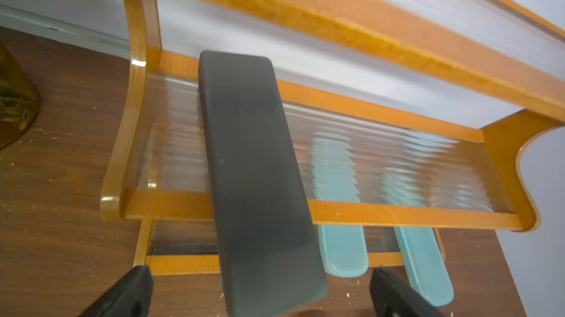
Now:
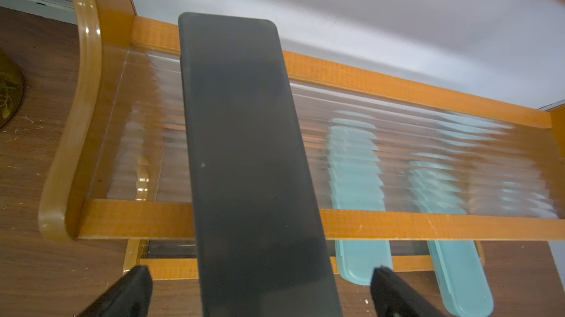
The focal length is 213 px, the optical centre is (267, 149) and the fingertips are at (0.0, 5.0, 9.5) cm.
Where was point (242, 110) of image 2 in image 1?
[248, 122]
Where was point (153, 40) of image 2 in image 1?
[175, 69]
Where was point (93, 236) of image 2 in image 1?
[135, 216]
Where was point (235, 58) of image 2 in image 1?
[242, 85]
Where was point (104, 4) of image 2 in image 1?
[148, 44]
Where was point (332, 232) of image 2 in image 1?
[316, 217]
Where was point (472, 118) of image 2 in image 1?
[425, 134]
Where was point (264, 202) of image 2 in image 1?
[266, 189]
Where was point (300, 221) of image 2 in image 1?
[292, 204]
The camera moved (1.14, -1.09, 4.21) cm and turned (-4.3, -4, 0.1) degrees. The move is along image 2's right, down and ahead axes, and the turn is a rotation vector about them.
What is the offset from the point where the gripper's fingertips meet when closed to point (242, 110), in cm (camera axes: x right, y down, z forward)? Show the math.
Match in image 1: (248, 122)
Lens distortion: small
With the camera's turn undone = (248, 122) rotated by (4.3, 4, -0.1) degrees = (263, 106)
Parallax in x = 263 - 242 = 21 px
Pixels from centre = 263 - 267 = -4 px
Depth = (focal length * move right - pixels from centre * move ahead) / parallax = (213 * 1.14 - (-4) * 4.21) / 21 = (242.82 - (-16.84)) / 21 = 259.66 / 21 = 12.4 cm
Right of the camera = (x - centre x) * depth / focal length = (242 - 267) * 12.4 / 213 = -1.5 cm
Down from the camera = (y - centre y) * depth / focal length = (110 - 149) * 12.4 / 213 = -2.3 cm
Offset = (right, down, depth) - fingertips = (-1.5, -2.3, 12.4) - (0.0, 5.0, 9.5) = (-1.5, -7.3, 2.9) cm
Between the fingers? no
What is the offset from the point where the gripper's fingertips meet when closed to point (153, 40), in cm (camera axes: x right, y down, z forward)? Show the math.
Match in image 1: (175, 69)
Lens distortion: small
With the camera's turn undone = (175, 69) rotated by (4.3, 4, -0.1) degrees = (189, 53)
Parallax in x = 189 - 153 = 36 px
Pixels from centre = 189 - 267 = -78 px
Depth = (focal length * move right - pixels from centre * move ahead) / parallax = (213 * 1.14 - (-78) * 4.21) / 36 = (242.82 - (-328.38)) / 36 = 571.2 / 36 = 15.9 cm
Right of the camera ~ -8.6 cm
Down from the camera ~ -7.6 cm
Offset = (right, down, depth) - fingertips = (-8.6, -7.6, 15.9) - (0.0, 5.0, 9.5) = (-8.6, -12.6, 6.4) cm
Between the fingers? no
